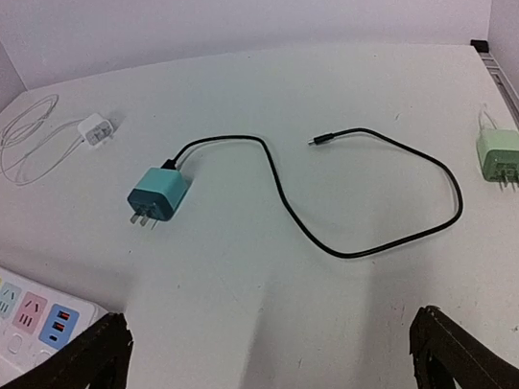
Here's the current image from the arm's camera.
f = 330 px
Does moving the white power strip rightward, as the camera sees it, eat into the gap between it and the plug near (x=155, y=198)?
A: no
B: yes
B
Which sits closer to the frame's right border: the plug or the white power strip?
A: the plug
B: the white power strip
A
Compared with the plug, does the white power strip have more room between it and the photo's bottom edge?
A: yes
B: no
B
